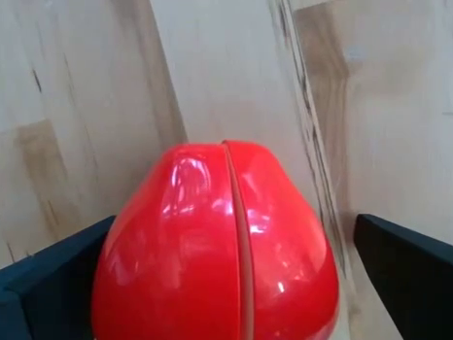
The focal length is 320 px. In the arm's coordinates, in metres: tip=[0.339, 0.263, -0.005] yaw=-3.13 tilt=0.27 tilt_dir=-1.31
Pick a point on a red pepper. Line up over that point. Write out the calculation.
Red pepper: pixel (219, 252)
Where the gripper would land: (242, 227)
Offset right in the image ≈ -0.006 m
Offset up in the image ≈ 0.005 m (measured parallel to the ground, though from here the point appears below the landing spot)
Image right, in the arm's axes = (cos(yaw), sin(yaw)) = (cos(-3.13), sin(-3.13)) = (-1.000, -0.012)
Image up, in the arm's axes = (-sin(yaw), cos(yaw)) = (0.012, -1.000)
Move = offset right × image right + offset up × image up = -0.006 × (-1.000, -0.012) + 0.005 × (0.012, -1.000) = (0.006, -0.005) m
Target = tip + move = (0.339, 0.263) + (0.006, -0.005) = (0.345, 0.258) m
Length of the move = √(0.006² + (-0.005)²) = 0.008 m
Lined up already (within 0.02 m)? 0.008 < 0.02, so yes
